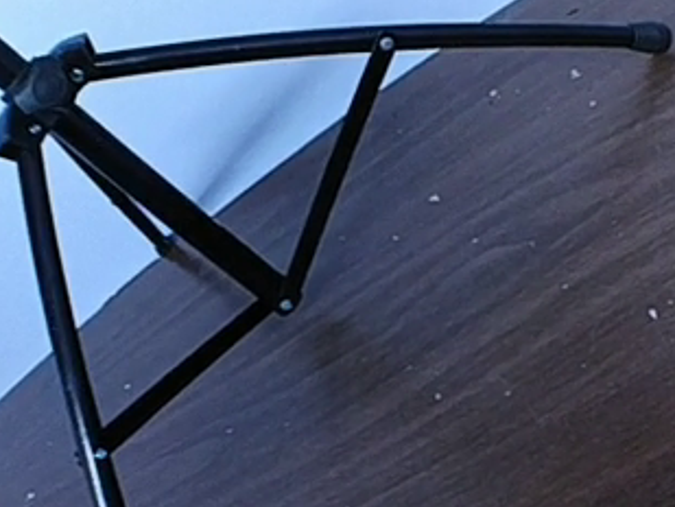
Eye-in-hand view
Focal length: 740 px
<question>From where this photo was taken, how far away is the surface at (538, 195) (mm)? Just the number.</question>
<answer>375</answer>
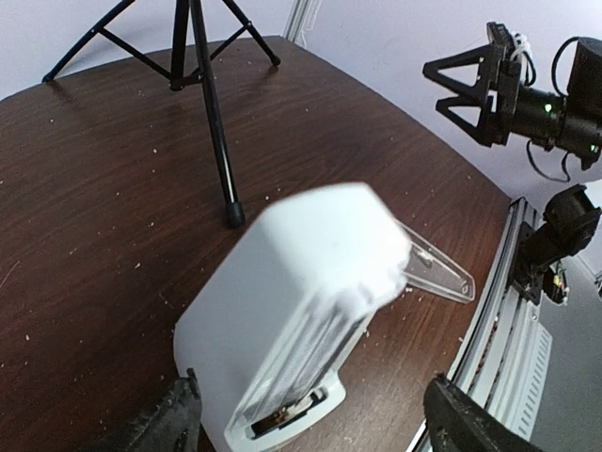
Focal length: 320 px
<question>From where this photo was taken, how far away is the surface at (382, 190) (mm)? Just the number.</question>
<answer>430</answer>
